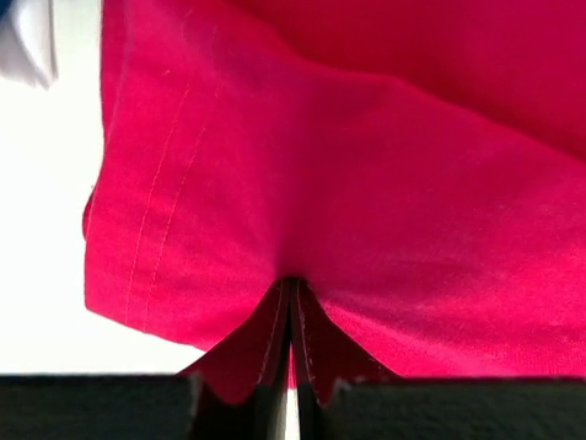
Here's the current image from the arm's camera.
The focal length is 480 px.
> The surface at <151, 380> is how far from the camera? A rough figure will do. Spell it out.
thirty-three millimetres
> Looking at this photo, what's the depth of the surface at <267, 315>? A rough figure will do. Spell it out.
one hundred nine millimetres
> Quick one: the surface at <390, 290> or the surface at <425, 113>, which is farther out from the camera?
the surface at <390, 290>
> Estimate, in the real 3D scene, the distance from the surface at <151, 380> to the surface at <188, 106>. A rough figure will do. Spell it out.
one hundred five millimetres
> Identify whichever of the surface at <285, 48> and the surface at <476, 333> lies farther from the camera.
the surface at <476, 333>
